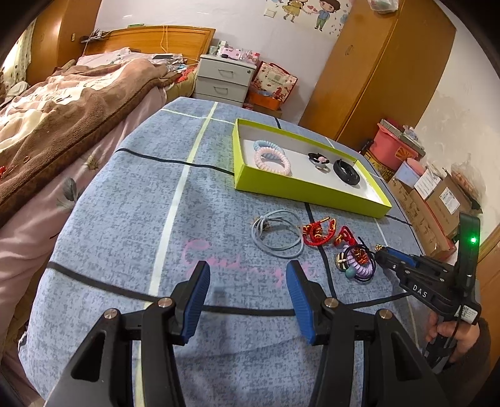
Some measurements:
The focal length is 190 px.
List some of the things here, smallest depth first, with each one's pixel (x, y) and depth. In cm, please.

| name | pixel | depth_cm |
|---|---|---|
| red braided bracelet | [312, 236] | 20.1 |
| light blue cord bracelet | [288, 217] | 21.5 |
| yellow-green box | [368, 199] | 24.7 |
| pink coil hair tie | [286, 170] | 26.2 |
| blue coil hair tie | [258, 144] | 30.3 |
| black hair tie | [313, 157] | 33.6 |
| black hair tie | [346, 172] | 35.9 |
| pink plastic basket | [387, 149] | 88.5 |
| white nightstand | [218, 79] | 107.6 |
| cardboard box | [277, 114] | 152.2 |

